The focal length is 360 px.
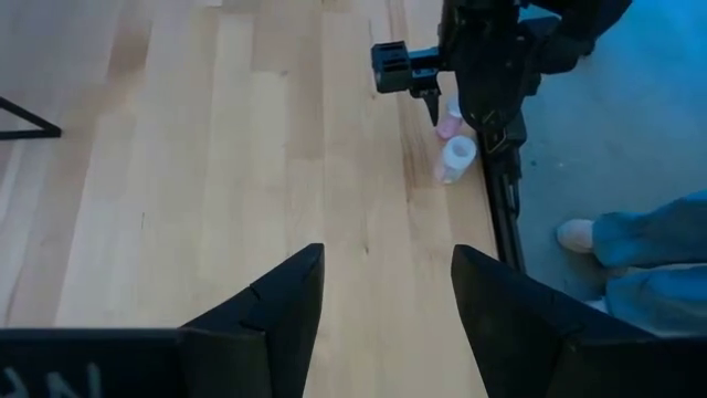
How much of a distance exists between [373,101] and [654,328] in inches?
41.05

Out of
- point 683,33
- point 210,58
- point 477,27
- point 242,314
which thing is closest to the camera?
point 242,314

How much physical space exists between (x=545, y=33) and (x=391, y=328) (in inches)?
11.83

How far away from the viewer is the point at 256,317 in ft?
0.208

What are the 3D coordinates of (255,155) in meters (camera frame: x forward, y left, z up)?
(0.429, 0.122, 0.056)

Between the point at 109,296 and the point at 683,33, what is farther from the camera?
the point at 683,33

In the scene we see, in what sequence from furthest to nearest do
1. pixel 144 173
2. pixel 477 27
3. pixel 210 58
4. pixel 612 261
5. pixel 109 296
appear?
pixel 612 261
pixel 210 58
pixel 144 173
pixel 109 296
pixel 477 27

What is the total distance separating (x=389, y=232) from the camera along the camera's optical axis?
15.80 inches

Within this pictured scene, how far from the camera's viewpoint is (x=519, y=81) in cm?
28.7

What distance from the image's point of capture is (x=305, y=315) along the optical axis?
0.084 meters

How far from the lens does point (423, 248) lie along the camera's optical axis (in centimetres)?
39.7

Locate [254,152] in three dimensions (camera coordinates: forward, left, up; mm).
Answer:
(431, 123, 61)

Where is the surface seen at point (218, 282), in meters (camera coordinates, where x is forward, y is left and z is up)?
(0.382, 0.149, -0.086)

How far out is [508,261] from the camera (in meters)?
0.390

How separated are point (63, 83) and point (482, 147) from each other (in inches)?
21.32

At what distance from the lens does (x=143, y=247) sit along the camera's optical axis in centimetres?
39.3

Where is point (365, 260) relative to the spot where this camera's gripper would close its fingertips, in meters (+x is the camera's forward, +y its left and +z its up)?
(0.282, 0.001, -0.044)

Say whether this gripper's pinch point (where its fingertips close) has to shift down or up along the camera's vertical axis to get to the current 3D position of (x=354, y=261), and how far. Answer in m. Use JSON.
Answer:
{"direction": "down", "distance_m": 0.045}

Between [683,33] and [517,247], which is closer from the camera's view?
[517,247]

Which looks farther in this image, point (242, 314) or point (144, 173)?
point (144, 173)

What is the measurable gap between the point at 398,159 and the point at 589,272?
1.080m

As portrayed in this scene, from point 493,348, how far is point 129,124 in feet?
1.623

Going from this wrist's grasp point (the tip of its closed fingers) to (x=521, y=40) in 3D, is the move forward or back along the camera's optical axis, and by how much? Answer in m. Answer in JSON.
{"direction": "forward", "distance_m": 0.167}

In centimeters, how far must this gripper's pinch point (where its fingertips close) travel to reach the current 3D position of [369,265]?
28.4

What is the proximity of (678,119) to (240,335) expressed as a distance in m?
1.871

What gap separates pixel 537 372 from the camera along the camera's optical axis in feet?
0.207

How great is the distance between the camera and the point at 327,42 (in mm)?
484
